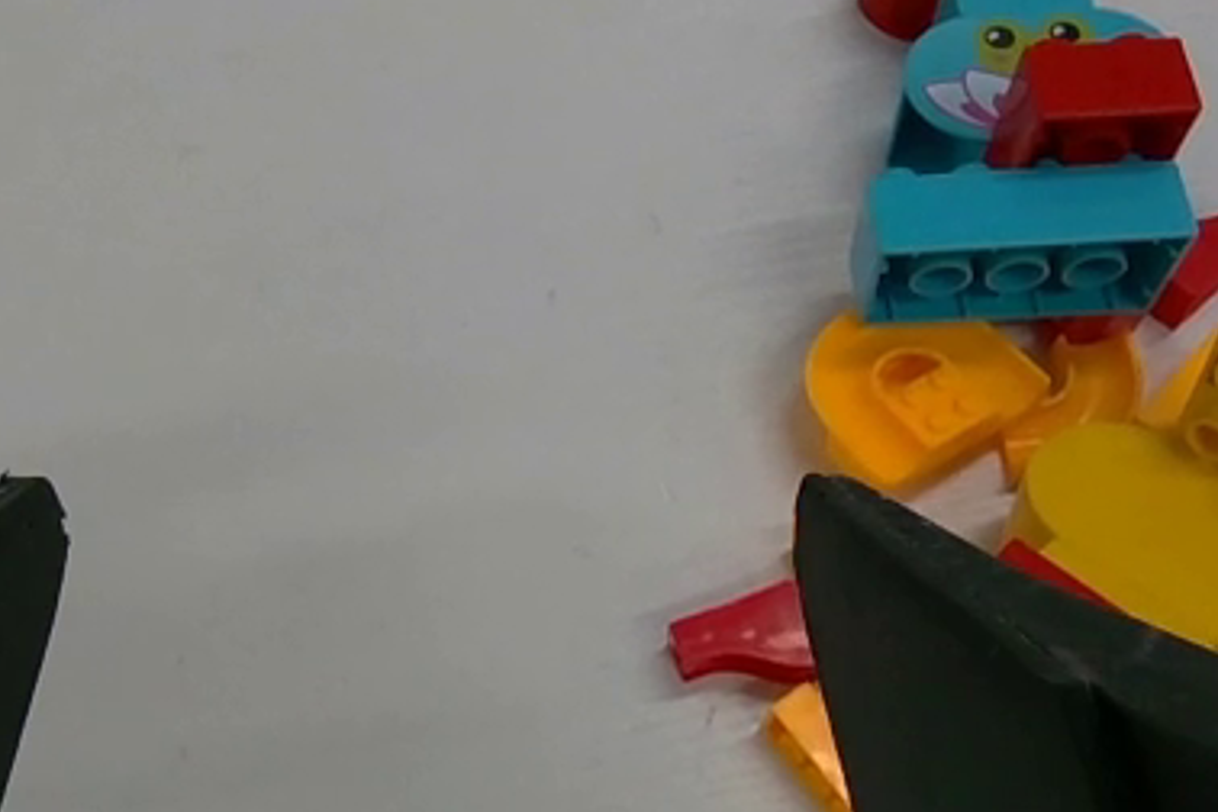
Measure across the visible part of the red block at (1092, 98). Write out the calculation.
Actual span ≈ 2.5 cm
Edge pixels: (1090, 44), (1095, 164)
Span in pixels = sqrt((1095 - 1090)^2 + (164 - 44)^2) = 120 px
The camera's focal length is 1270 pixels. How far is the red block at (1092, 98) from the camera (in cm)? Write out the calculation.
Depth = focal length * actual span / span in pixels = 1270 * 2.5 / 120 = 26.5 cm
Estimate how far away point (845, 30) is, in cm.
34.8
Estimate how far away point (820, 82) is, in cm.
34.0
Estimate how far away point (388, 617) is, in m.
0.286
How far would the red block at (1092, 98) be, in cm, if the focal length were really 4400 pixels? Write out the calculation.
Depth = focal length * actual span / span in pixels = 4400 * 2.5 / 120 = 91.7 cm
